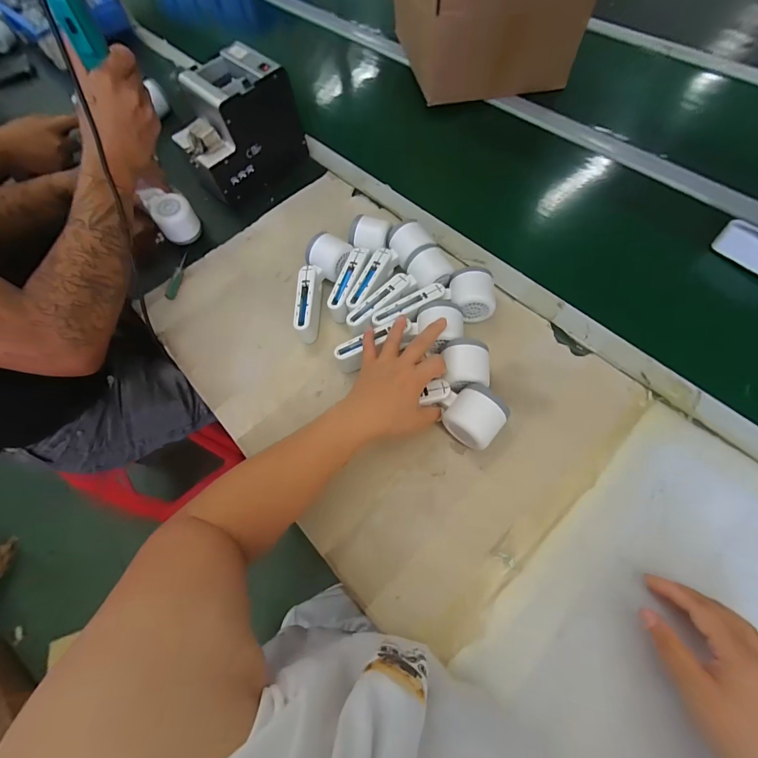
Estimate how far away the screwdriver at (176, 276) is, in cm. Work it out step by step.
Edge pixels: (186, 251), (167, 299)
Real size parallel to the image plane ≈ 8.1 cm
Apparent size = √((186 - 167)² + (299 - 251)²) = 52 px
Focal length ≈ 370 px
Depth = focal length × real size / apparent size = 370 × 8.1 / 52 = 57.6 cm
